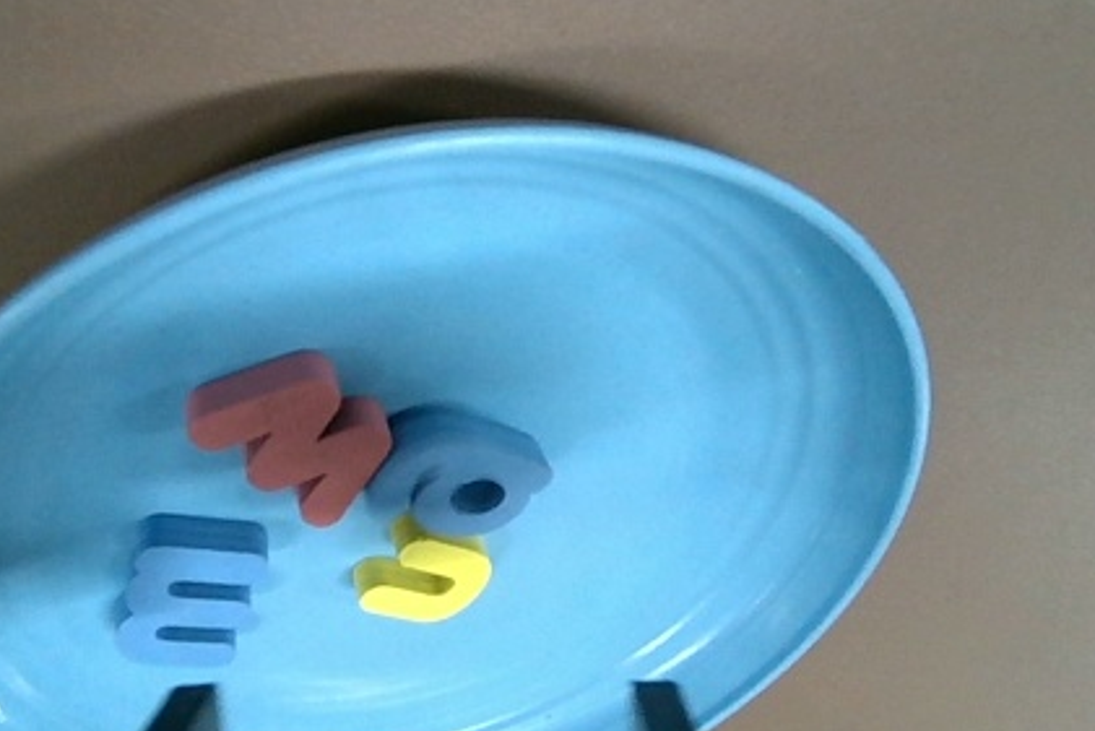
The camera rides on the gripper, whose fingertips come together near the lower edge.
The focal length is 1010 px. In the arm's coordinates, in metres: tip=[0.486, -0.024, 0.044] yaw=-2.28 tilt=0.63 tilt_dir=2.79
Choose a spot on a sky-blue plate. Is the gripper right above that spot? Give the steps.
Sky-blue plate: pixel (750, 300)
Spot straight below the gripper: (380, 520)
Error right in the picture ≈ 0.072 m
Error up in the picture ≈ 0.039 m
Picture right, in the arm's axes = (cos(yaw), sin(yaw)) = (cos(-2.28), sin(-2.28)) = (-0.651, -0.759)
Picture up, in the arm's axes = (-sin(yaw), cos(yaw)) = (0.759, -0.651)
Move = error right × picture right + error up × picture up = 0.072 × (-0.651, -0.759) + 0.039 × (0.759, -0.651) = (-0.017, -0.080) m
New position = tip + move = (0.486, -0.024) + (-0.017, -0.080) = (0.469, -0.104) m
Length of the move = √((-0.017)² + (-0.080)²) = 0.082 m
Lined up (within 0.02 m)? 0.082 ≥ 0.02, so no
